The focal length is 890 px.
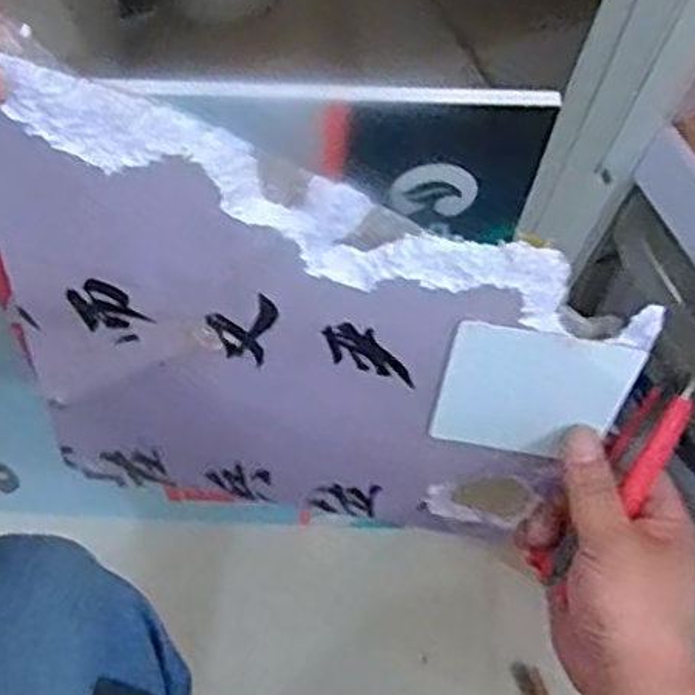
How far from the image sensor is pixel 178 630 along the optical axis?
33.42 inches

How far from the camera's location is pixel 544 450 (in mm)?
494

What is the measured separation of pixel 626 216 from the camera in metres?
0.76

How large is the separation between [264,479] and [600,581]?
0.714 feet

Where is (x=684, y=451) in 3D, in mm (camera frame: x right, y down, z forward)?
(287, 89, 786)

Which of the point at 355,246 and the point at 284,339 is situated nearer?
the point at 355,246

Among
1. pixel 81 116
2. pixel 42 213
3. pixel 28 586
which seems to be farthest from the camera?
pixel 28 586

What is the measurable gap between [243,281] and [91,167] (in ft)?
0.30

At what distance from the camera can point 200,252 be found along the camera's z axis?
41.8cm

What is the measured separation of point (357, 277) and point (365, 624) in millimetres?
531

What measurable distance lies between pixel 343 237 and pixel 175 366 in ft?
0.46

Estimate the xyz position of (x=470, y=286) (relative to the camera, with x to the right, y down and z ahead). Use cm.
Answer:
(5.6, -2.8, 41.5)

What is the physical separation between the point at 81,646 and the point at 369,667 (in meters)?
0.45

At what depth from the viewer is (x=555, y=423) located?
48.0 cm

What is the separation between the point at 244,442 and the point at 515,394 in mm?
173

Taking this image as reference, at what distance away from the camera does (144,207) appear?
40.1 centimetres

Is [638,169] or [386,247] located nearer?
[386,247]

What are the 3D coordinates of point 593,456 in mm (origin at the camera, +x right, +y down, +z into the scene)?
(126, 56, 471)

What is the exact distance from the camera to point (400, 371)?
469 millimetres

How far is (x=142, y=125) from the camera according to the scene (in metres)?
0.37

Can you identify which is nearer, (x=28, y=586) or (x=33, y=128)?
(x=33, y=128)

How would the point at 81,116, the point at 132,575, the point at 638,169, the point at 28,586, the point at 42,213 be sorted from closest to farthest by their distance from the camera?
1. the point at 81,116
2. the point at 42,213
3. the point at 28,586
4. the point at 638,169
5. the point at 132,575

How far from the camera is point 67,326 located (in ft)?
1.56
